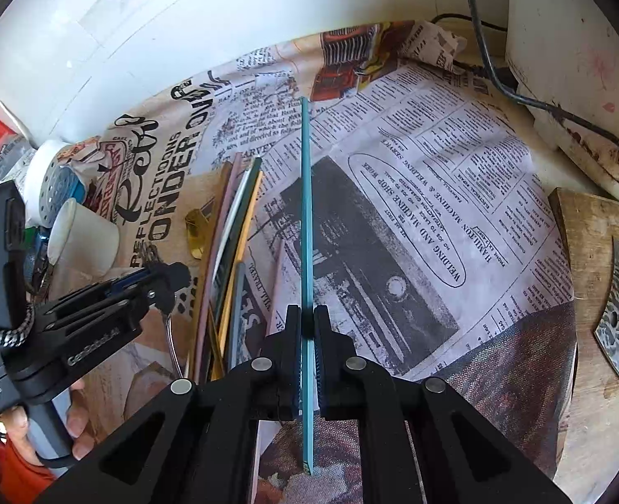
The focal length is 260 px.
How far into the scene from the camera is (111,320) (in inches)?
3.36

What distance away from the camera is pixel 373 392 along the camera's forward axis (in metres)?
0.065

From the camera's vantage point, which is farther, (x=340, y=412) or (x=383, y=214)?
(x=383, y=214)

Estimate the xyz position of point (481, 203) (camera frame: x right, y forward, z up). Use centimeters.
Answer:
(12.8, 15.6, 3.6)

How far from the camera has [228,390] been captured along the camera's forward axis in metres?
0.064

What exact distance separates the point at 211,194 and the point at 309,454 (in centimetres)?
24.0

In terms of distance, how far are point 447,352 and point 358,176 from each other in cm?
14.3

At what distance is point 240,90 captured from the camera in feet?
0.981

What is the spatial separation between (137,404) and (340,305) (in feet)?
0.808

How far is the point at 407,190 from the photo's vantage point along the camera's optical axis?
176 mm

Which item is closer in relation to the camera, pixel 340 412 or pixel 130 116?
pixel 340 412

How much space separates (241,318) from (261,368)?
4.72 inches

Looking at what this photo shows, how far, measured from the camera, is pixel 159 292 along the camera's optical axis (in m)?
0.140

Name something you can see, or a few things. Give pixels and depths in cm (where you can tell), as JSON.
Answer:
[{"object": "wooden board", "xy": [591, 267]}, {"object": "perforated white holder", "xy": [49, 184]}, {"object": "teal chopstick", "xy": [307, 205], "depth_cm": 14.1}]

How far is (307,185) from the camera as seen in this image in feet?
0.475

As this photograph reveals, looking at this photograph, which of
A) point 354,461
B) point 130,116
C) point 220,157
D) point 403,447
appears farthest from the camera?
point 130,116

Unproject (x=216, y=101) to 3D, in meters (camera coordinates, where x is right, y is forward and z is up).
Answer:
(-0.137, 0.311, 0.223)

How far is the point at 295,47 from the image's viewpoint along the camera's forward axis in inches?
8.80
